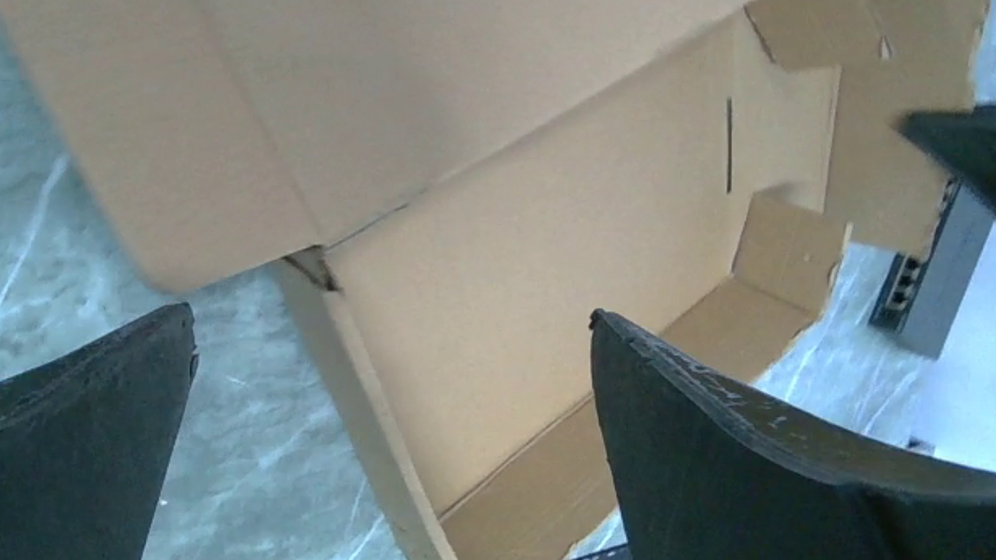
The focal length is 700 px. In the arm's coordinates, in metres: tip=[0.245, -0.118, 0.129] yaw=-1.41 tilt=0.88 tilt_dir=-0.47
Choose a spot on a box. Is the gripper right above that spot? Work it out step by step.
Box: at (451, 73)
Where the gripper would land: (205, 229)
Gap right in the image ≈ 0.051 m
Gap up in the image ≈ 0.053 m
Image right, in the arm's axes = (cos(yaw), sin(yaw)) = (cos(-1.41), sin(-1.41)) = (0.160, -0.987)
Image up, in the arm's axes = (-sin(yaw), cos(yaw)) = (0.987, 0.160)
Move = gap right × image right + gap up × image up = 0.051 × (0.160, -0.987) + 0.053 × (0.987, 0.160) = (0.060, -0.042) m
New position = tip + move = (0.245, -0.118) + (0.060, -0.042) = (0.305, -0.160) m
Distance to move = √(0.060² + (-0.042)²) = 0.073 m
Lined up (within 0.02 m)? 0.073 ≥ 0.02, so no
